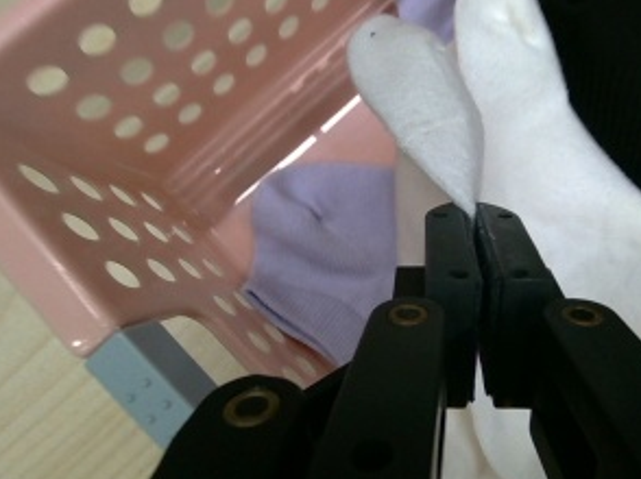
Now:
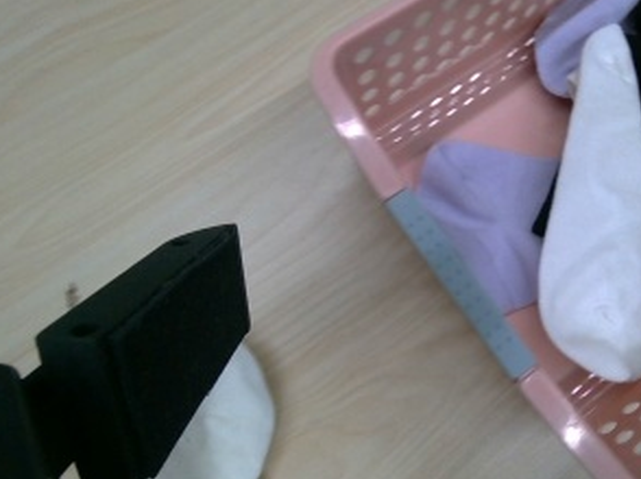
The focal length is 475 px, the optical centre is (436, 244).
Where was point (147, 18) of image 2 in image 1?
out of view
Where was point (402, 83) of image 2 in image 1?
[188, 97]
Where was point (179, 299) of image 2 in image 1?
on the gripper
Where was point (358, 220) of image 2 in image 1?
hidden
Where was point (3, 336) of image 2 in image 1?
out of view
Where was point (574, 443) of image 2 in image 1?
out of view
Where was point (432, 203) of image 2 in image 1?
[279, 262]
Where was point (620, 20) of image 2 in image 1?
out of view
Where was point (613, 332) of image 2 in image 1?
hidden
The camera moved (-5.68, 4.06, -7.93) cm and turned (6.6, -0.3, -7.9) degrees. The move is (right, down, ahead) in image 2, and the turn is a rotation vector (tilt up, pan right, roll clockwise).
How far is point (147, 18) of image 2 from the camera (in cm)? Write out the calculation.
In image 1: out of view, so can't triangulate
Depth by eye ≈ 26.7 cm
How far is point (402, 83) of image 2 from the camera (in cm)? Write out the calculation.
In image 1: (188, 97)
Lens distortion: small
Without the rotation = (188, 97) rotated by (-6.6, 0.3, 7.9) degrees = (217, 124)
Disparity in x = 217 - 402 = -185 px
Pixels from centre = 217 - 436 = -219 px
Depth = (focal length × move right - pixels from centre × move ahead) / disparity = (475 × (-5.68) - (-219) × (-7.93)) / (-185) = (-2698 - 1736.67) / (-185) = -4434.67 / (-185) = 24.0 cm
